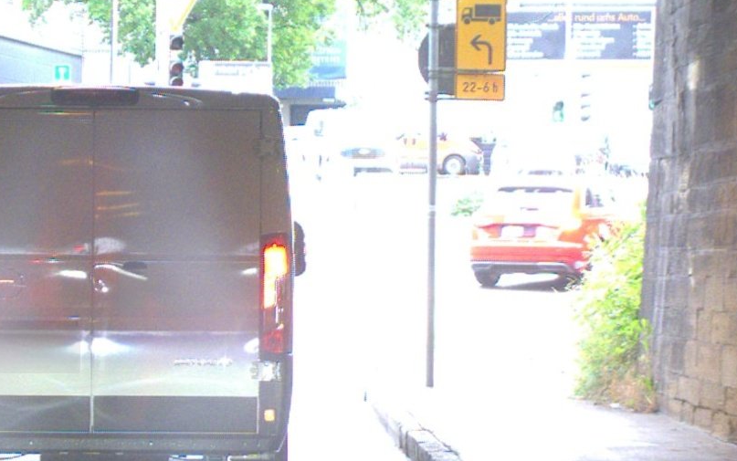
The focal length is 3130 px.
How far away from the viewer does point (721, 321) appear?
2155 centimetres

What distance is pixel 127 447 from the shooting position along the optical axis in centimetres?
1525

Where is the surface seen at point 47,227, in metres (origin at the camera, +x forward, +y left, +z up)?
(15.25, 1.56, 0.01)

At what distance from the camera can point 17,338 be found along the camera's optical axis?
599 inches

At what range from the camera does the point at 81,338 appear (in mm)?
15231

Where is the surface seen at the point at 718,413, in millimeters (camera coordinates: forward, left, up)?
(21335, -2362, -1237)

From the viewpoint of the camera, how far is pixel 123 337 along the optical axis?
15.2 m

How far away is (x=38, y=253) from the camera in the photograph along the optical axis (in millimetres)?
15234

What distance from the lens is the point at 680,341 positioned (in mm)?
23130

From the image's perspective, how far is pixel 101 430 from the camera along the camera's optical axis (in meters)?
15.2

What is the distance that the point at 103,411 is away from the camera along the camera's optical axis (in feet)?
49.9

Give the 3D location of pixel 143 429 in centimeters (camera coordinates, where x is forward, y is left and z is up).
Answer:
(1529, 110, -97)
